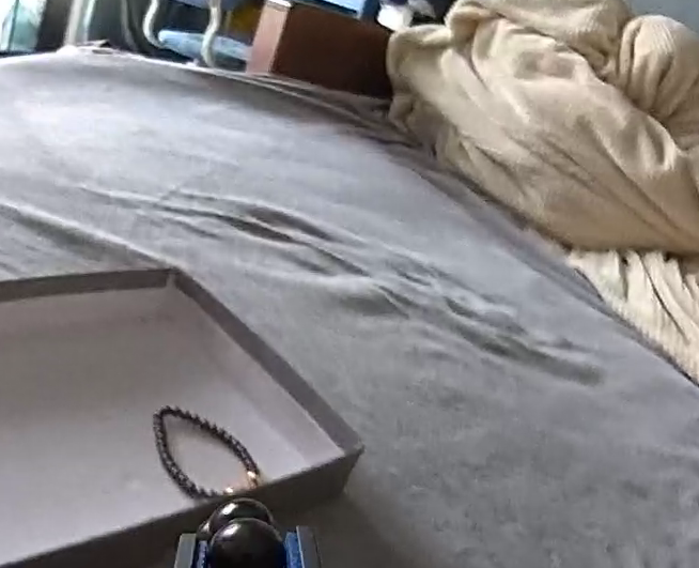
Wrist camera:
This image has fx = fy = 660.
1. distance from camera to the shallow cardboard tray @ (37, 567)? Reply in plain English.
Estimated at 198 millimeters.
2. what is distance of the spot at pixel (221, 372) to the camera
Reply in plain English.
Around 403 millimeters.
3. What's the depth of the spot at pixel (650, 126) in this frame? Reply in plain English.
The spot at pixel (650, 126) sits about 974 millimeters away.
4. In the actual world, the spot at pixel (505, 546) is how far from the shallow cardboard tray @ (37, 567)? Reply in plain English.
258 millimeters or so.
